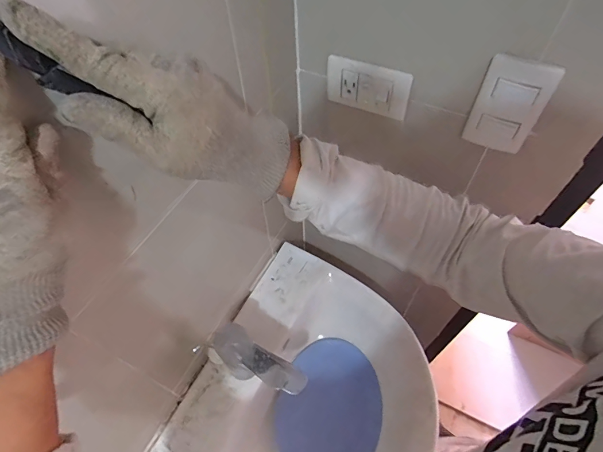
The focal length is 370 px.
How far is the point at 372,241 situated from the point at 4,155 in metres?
0.284

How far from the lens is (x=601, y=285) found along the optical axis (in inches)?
10.31

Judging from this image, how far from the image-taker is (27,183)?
21.0 cm

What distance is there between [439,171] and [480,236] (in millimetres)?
220

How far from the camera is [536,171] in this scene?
0.466 m

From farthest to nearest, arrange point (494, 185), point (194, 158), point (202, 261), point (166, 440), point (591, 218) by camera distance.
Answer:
point (591, 218), point (202, 261), point (166, 440), point (494, 185), point (194, 158)

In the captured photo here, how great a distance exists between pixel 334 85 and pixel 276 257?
0.363 metres

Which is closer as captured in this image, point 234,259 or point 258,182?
point 258,182

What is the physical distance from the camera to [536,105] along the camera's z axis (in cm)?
39.9

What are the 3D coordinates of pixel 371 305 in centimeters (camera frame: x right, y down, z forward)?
(13.3, 15.0, 70.6)

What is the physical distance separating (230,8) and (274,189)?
0.646ft

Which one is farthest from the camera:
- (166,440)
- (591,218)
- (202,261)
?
(591,218)

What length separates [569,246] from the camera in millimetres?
297

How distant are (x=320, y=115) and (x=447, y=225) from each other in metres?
0.296

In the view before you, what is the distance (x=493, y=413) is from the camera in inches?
52.50

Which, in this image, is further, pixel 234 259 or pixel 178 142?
pixel 234 259

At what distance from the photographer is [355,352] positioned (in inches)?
28.05

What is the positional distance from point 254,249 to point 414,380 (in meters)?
0.375

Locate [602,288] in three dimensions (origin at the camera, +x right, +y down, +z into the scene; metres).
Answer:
(0.210, 0.044, 0.261)

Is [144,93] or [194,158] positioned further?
[194,158]

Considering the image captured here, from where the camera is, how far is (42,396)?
222 mm

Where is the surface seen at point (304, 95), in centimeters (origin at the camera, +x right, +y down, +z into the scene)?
(0.4, -19.7, 56.4)

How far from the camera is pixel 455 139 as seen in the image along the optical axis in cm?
48.2
